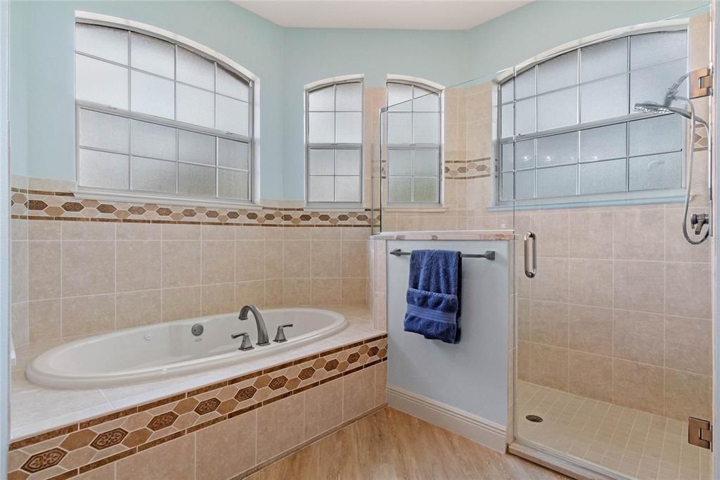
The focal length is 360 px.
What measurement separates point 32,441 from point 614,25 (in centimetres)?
367

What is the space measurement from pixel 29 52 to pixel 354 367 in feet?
8.18

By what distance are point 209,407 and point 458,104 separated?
2.27 m

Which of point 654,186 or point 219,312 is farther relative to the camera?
point 219,312

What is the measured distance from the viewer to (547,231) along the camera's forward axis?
2055 mm

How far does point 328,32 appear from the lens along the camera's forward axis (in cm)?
319

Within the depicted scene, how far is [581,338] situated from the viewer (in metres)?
2.17

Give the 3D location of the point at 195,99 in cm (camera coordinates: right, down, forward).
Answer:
(-128, -109, 280)

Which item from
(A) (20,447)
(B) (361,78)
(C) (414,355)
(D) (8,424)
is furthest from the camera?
(B) (361,78)

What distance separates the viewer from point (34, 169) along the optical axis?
78.6 inches

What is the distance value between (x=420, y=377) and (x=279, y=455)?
0.87 metres

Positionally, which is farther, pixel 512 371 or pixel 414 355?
pixel 414 355

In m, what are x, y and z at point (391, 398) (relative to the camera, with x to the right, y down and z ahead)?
(0.19, 0.99, 2.25)

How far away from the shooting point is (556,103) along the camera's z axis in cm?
232

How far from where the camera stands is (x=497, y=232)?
1.85 meters

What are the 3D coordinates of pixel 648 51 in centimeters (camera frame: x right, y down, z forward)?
(152, -99, 190)

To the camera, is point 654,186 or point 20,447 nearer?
point 20,447

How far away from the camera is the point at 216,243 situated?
8.96 feet

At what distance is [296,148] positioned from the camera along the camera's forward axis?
3.22m

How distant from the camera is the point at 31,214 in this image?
6.48 feet

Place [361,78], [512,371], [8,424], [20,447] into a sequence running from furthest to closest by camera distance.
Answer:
[361,78] > [512,371] > [20,447] > [8,424]

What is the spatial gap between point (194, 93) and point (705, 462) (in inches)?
144

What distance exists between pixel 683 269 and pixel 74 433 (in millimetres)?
2616
